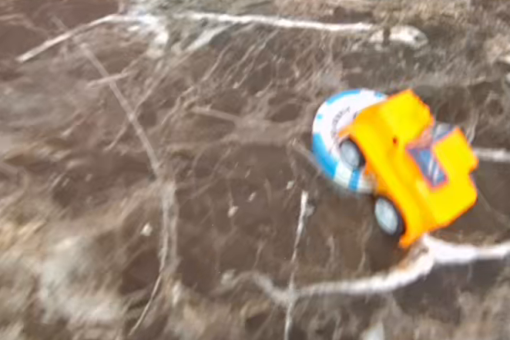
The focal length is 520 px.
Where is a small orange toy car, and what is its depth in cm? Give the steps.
Pixel: (419, 159)
Endpoints: (378, 103), (446, 224)
Span in the image = √((446 − 378)² + (224 − 103)²) = 139 px
Real span ≈ 4.2 cm
Depth = focal length × real span ÷ span in the image = 520 × 4.2 ÷ 139 = 15.7 cm
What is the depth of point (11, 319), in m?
0.145
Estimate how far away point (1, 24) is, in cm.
20.6
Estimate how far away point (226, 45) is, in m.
0.217
